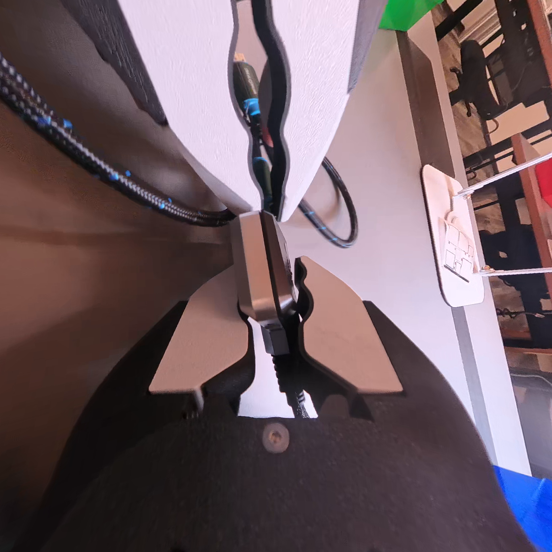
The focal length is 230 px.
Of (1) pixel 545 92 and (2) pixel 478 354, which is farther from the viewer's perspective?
(1) pixel 545 92

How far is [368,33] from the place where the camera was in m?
0.070

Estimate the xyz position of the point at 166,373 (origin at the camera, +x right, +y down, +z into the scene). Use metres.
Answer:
(-0.032, 0.028, 0.067)

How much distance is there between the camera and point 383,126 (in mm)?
320

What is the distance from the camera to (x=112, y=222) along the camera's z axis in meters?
0.129

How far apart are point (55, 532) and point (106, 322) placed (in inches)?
3.88

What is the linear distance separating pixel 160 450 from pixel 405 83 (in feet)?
1.783

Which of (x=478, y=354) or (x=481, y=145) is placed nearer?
(x=478, y=354)

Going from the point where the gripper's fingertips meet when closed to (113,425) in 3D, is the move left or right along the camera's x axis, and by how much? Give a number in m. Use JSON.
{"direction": "left", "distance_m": 0.038}

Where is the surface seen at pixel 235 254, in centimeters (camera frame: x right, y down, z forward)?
(-1.4, -0.8, 8.3)

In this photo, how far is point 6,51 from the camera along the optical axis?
0.116 m

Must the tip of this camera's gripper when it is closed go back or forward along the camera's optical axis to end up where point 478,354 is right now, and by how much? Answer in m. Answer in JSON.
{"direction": "forward", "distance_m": 0.229}

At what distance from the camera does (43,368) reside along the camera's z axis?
0.106m

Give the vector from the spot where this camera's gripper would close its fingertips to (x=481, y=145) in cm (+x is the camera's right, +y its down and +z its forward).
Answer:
(298.6, -188.3, 322.2)

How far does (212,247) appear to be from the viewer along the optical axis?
0.159 meters

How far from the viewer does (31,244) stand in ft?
0.362

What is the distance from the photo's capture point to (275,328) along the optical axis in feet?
0.301

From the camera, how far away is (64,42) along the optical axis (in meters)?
0.130

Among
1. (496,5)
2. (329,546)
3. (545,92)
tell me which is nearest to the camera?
(329,546)

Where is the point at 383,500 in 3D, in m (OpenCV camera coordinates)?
(0.019, 0.040, 0.041)

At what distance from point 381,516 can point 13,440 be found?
0.144m

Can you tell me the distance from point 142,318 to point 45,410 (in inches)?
2.09

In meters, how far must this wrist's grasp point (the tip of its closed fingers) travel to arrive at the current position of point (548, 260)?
1.583

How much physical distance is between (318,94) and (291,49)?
14mm

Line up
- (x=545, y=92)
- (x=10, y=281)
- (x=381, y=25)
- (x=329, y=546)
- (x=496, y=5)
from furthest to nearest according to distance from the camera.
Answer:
(x=496, y=5)
(x=545, y=92)
(x=381, y=25)
(x=10, y=281)
(x=329, y=546)

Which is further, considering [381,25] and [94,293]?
[381,25]

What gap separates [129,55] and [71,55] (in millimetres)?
127
